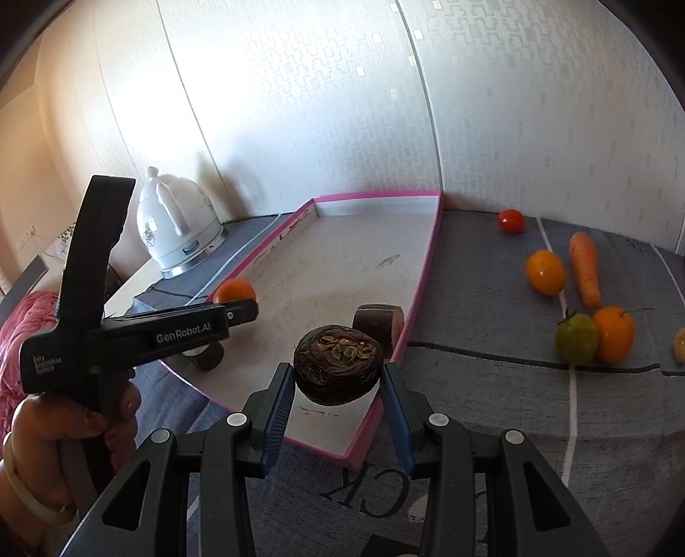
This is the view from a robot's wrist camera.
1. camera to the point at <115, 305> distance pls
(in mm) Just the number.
425
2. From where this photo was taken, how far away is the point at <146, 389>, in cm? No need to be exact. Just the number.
21
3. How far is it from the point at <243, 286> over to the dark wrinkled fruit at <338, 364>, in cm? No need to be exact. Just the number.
13
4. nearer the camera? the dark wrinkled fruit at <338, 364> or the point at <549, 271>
dark wrinkled fruit at <338, 364>
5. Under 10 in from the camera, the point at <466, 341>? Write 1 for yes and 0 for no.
1
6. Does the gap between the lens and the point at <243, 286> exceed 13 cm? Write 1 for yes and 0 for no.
1
